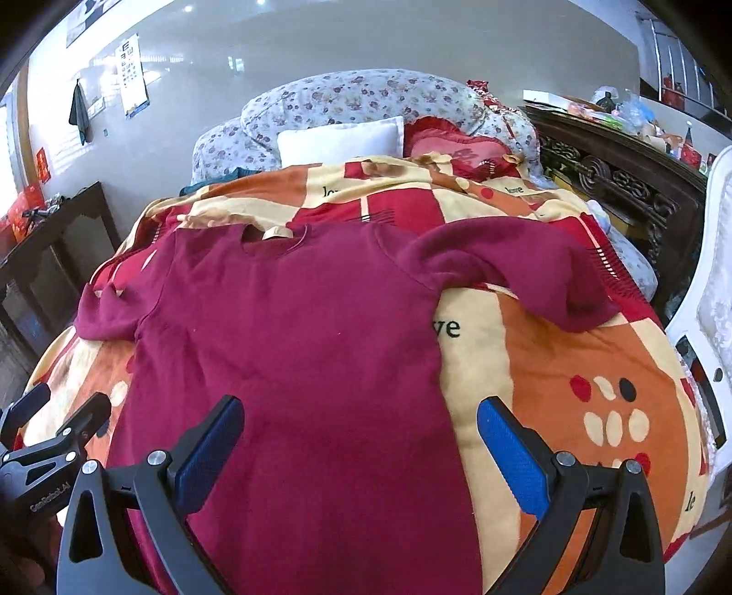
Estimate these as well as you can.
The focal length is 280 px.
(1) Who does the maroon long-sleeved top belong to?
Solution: The photo can't tell me who owns the top.
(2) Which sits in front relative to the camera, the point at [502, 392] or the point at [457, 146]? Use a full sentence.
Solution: Looking at the point at [502, 392] and the point at [457, 146], the camera sits closer to the point at [502, 392].
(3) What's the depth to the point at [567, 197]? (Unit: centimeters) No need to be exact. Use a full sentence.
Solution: The camera sees the point at [567, 197] at a depth of 49 cm.
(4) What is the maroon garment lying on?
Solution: It is lying on a bed covered with a patterned blanket in orange, red and cream.
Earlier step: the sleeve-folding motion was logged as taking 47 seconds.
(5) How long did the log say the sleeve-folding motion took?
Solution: The log said it took 47 seconds.
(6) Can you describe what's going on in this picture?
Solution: A maroon long-sleeved top is spread out on a bed with a colorful patterned blanket, with two black gripper arms reaching in from the bottom corners, pillows and floral bedding at the back, and dark wooden furniture on either side.
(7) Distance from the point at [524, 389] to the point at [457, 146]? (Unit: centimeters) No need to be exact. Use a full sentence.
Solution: Between the point at [457, 146] and the point at [524, 389], the distance is 82 cm.
